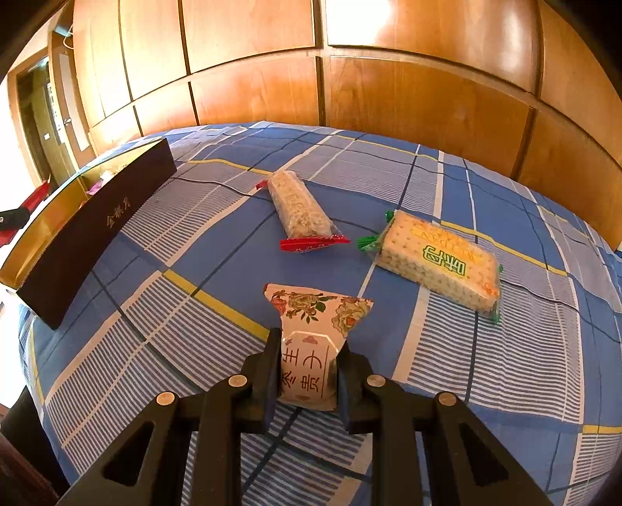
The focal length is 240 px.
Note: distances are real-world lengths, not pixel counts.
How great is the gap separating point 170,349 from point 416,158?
34.7cm

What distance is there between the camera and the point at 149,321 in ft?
0.420

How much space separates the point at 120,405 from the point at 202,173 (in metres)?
0.269

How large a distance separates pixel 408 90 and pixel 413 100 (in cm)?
2.0

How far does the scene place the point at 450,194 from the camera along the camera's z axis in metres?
0.217

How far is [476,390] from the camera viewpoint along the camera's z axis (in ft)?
0.304

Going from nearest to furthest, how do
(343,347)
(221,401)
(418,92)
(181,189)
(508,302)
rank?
1. (221,401)
2. (343,347)
3. (508,302)
4. (181,189)
5. (418,92)

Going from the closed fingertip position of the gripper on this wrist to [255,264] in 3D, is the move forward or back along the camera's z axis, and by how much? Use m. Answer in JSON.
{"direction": "forward", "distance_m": 0.031}

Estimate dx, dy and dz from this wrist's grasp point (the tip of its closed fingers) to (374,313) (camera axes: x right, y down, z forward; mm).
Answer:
(38, -13, 2)

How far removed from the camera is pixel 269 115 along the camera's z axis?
1.434 feet

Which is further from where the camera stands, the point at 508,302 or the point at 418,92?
the point at 418,92

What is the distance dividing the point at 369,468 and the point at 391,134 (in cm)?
45.7

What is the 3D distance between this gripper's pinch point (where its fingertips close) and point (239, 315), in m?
0.042

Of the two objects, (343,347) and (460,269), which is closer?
(343,347)

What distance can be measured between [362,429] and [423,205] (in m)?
0.204

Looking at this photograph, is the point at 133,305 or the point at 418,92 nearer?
the point at 133,305

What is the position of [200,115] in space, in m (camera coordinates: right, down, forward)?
(-0.288, -0.427, 0.503)

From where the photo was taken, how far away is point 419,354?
11.2 centimetres

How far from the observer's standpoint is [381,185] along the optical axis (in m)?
0.228

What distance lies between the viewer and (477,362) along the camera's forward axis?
0.104 meters

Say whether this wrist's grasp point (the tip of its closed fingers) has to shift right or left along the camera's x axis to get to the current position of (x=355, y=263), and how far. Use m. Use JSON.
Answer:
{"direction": "right", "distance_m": 0.031}

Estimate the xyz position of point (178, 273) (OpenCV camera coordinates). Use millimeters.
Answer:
(-92, 1, 155)

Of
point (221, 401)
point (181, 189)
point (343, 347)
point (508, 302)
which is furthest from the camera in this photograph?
point (181, 189)

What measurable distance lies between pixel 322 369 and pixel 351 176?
0.212m

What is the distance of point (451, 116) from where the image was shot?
28.0cm

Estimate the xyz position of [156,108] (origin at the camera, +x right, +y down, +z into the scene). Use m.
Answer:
(-0.491, -0.539, 0.531)

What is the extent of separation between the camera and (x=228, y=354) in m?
0.117
